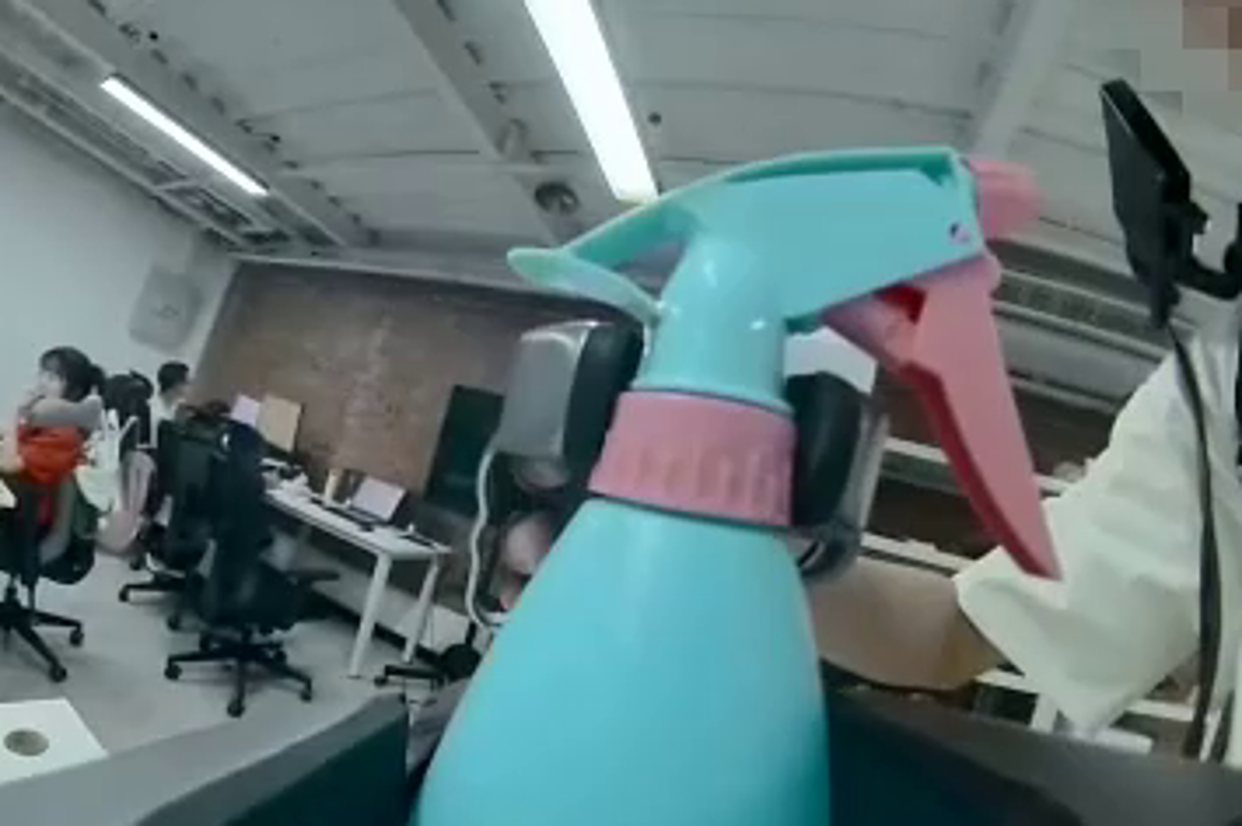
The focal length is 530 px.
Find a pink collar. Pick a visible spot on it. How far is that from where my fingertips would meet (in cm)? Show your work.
Where the fingertips would meet: pixel (638, 685), depth ≈ 11.0 cm
Pink collar: pixel (708, 456), depth ≈ 7.5 cm
Forward = object depth - fingertip depth = 7.5 - 11.0 = -3.5 cm
Right of the fingertips ≈ 0.7 cm
Down from the fingertips ≈ -5.1 cm
Straight-line distance = sqrt(forward^2 + right^2 + down^2) = sqrt((-3.5)^2 + 0.7^2 + (-5.1)^2) = 6.2 cm
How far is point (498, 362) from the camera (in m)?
3.738
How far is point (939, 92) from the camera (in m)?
1.561
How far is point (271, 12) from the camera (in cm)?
192.8
